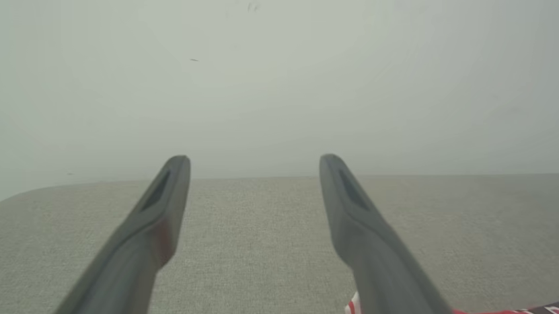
- Are the camera and point (x=202, y=261) separated by more than 0.5 m? (Y/N)
- N
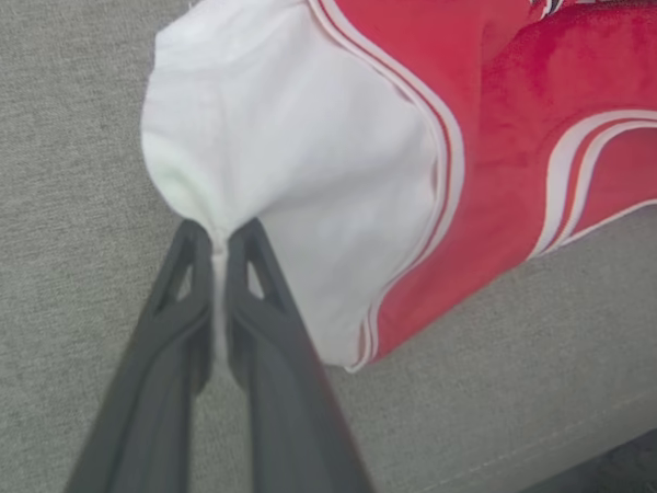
- Are the camera and point (x=2, y=443) separated by more than 0.3 m? (Y/N)
- N
